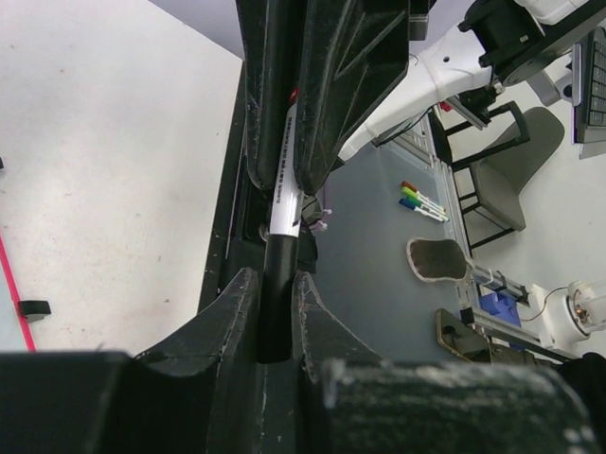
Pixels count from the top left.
Q1. Which one is closer up, the surface at column 475, row 24 or the surface at column 252, row 205?
A1. surface at column 475, row 24

Q2. Is the surface at column 297, row 290 or is the surface at column 597, row 48 the farther one from the camera?
A2. surface at column 597, row 48

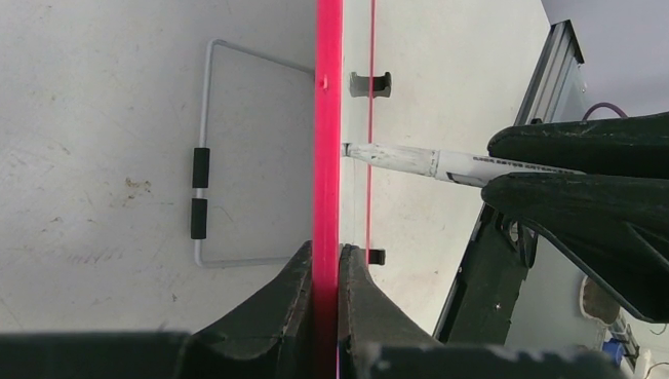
Q3. Which one is closer up, the surface at column 431, row 133 or the surface at column 542, row 311?
A3. surface at column 431, row 133

Q4. Is the surface at column 496, row 198 or is the surface at column 178, row 31 the farther one from the camera?
A4. surface at column 178, row 31

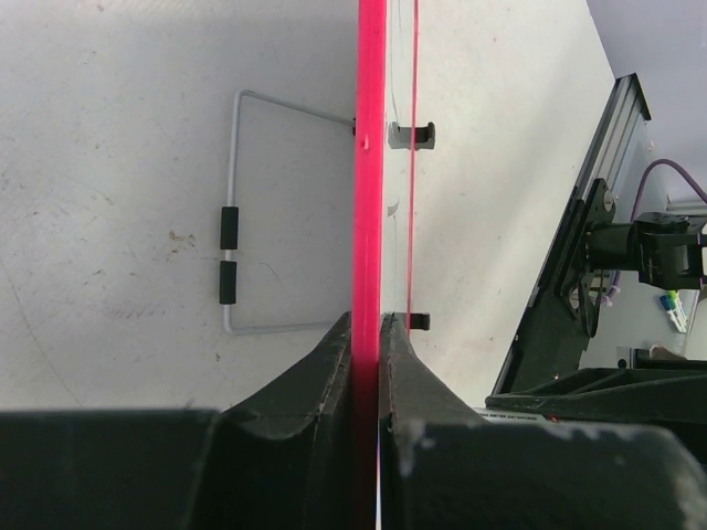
Q5. Which one is closer up, the surface at column 482, row 343 or the surface at column 706, row 124?
A5. surface at column 482, row 343

Q6. Is the surface at column 190, row 301 or is the surface at column 31, row 214 the farther one from the camera?
A6. surface at column 190, row 301

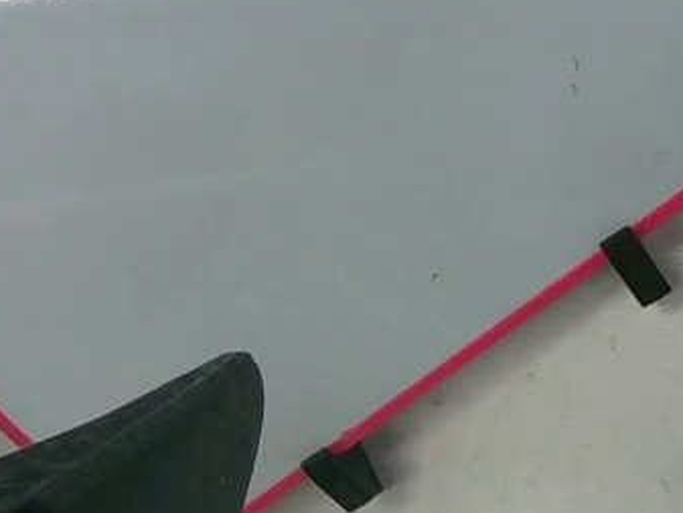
Q7. Is the surface at column 489, row 86 or is the surface at column 181, row 272 the farther one from the camera?
A7. surface at column 181, row 272

